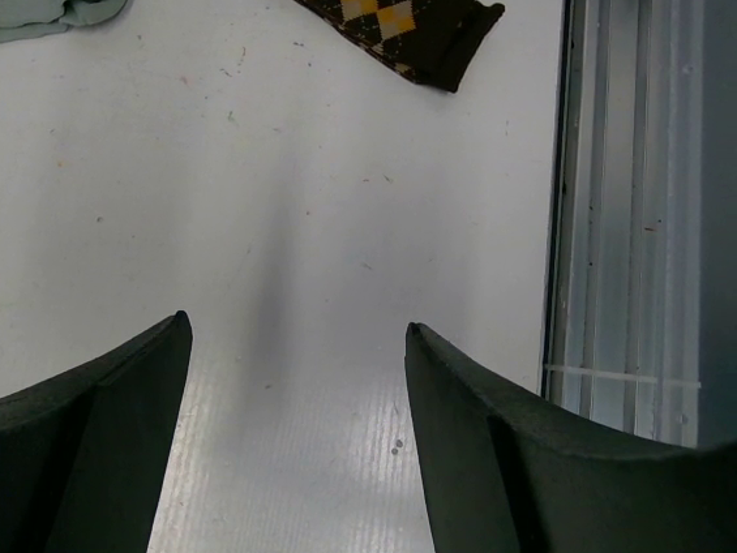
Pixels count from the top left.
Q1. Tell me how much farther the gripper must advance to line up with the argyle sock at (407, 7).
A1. It's 0.268 m.

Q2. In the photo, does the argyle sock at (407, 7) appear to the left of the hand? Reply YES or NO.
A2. NO

